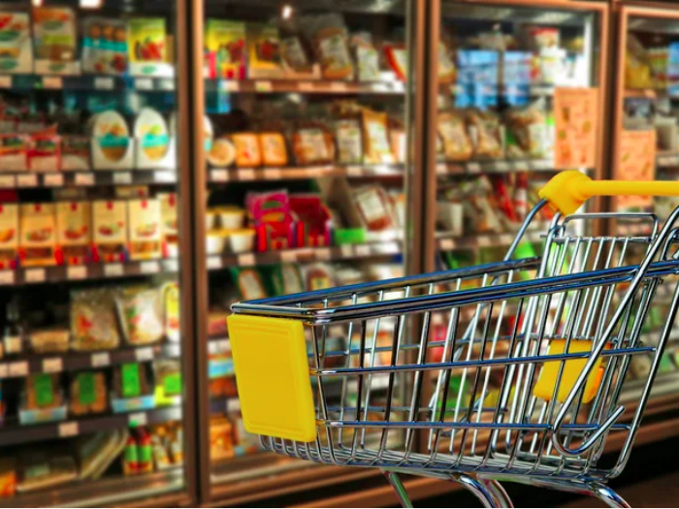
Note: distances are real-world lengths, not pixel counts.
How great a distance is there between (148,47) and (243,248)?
0.74 m

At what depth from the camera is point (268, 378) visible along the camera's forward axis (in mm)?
1003

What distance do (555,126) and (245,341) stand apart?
2.55m

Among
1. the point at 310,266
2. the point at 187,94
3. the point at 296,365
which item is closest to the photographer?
the point at 296,365

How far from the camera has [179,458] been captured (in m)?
2.92

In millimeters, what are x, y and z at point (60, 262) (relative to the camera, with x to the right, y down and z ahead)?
(-900, 25, 2653)

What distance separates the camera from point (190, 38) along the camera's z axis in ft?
8.23

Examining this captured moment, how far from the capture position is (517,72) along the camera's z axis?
11.2 feet

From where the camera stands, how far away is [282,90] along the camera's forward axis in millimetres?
2781

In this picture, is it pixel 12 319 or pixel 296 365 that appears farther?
pixel 12 319

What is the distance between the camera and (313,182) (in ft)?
10.4

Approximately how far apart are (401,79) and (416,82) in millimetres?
214

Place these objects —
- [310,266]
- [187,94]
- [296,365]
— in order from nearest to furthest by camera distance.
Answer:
[296,365]
[187,94]
[310,266]

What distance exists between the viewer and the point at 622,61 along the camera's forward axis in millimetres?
3322

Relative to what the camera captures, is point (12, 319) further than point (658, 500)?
No

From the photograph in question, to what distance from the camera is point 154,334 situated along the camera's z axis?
9.30 ft

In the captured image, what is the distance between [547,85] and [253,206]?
54.9 inches

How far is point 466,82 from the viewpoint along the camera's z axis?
132 inches

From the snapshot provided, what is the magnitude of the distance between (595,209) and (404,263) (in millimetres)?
933

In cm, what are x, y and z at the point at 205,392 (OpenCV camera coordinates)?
(-43, 44, 265)

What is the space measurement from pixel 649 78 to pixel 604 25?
660 millimetres

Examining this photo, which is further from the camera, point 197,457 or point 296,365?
point 197,457

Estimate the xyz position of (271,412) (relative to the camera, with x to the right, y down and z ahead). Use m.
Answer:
(-0.08, 0.20, 1.02)
